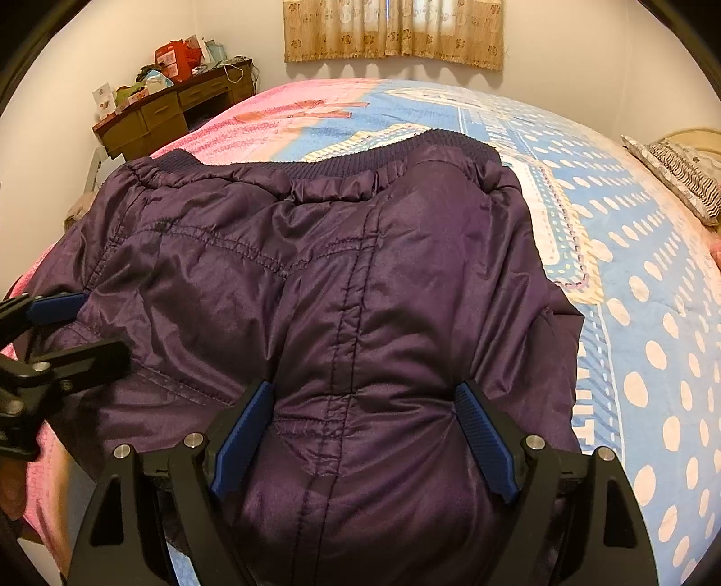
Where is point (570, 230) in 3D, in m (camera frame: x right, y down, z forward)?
(0.212, -0.081, 0.221)

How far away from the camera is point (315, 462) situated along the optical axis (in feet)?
0.295

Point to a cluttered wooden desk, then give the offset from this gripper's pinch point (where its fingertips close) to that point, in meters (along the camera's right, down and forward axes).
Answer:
(166, 112), offset (-1.059, -1.089, 0.791)

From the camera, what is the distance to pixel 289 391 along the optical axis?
10.7cm

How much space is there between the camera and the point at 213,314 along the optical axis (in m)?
0.119

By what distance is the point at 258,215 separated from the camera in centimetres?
14.3

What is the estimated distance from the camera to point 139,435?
0.091 metres

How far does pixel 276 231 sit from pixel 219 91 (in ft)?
6.445

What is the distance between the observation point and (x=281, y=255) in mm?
133

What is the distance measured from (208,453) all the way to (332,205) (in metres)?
0.136

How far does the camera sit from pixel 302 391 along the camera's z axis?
10.4 centimetres

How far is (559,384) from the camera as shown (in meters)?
0.095

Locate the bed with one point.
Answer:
[631, 315]

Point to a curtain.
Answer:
(391,31)

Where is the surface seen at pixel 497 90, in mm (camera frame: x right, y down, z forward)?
(853, -1396, 1215)

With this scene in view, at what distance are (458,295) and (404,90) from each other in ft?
2.764

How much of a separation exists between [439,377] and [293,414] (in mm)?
58

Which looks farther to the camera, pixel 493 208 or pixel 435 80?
pixel 435 80

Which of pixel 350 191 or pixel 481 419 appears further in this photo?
pixel 350 191

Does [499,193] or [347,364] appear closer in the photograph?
[347,364]
